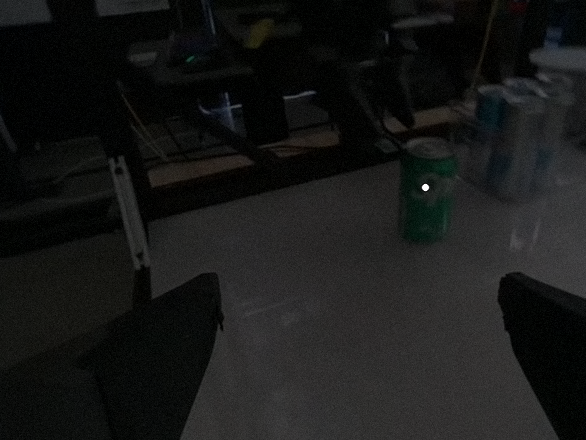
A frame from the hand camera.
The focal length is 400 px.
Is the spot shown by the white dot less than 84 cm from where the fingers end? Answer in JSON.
{"answer": true}
